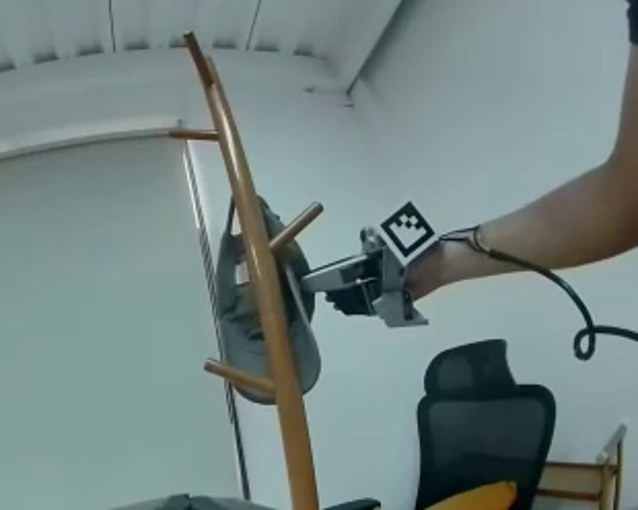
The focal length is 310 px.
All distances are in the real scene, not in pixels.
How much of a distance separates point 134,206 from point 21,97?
2.961ft

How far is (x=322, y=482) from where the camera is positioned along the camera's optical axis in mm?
1062

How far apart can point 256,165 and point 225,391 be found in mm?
1108

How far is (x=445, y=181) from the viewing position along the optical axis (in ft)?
5.664

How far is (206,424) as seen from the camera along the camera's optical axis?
1.161 metres

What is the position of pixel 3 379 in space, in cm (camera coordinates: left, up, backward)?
(129.9, -47.4, -77.9)

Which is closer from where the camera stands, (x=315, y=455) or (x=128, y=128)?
(x=315, y=455)

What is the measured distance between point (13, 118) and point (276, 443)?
210.0 cm

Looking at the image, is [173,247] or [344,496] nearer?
[344,496]

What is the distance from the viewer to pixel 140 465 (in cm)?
94.7

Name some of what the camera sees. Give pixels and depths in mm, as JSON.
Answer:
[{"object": "stand", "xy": [274, 367], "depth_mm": 348}]

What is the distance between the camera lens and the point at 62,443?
812 mm

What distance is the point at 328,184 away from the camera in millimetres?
1741

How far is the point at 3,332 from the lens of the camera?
2.823 ft

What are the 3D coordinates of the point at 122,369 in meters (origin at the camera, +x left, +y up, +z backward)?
(0.814, -0.471, -1.078)

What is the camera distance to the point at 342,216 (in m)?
1.683

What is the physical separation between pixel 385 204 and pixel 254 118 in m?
0.848

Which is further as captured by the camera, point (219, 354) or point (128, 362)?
point (219, 354)
